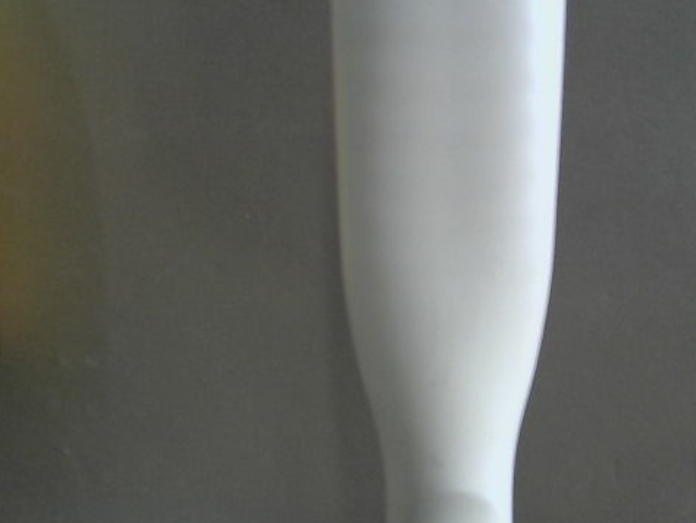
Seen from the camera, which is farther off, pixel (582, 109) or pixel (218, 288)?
pixel (218, 288)

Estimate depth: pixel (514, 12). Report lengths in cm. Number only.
10.1

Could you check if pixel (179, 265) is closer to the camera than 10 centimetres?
no

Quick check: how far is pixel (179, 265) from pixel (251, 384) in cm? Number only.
5.7

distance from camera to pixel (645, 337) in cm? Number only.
25.4

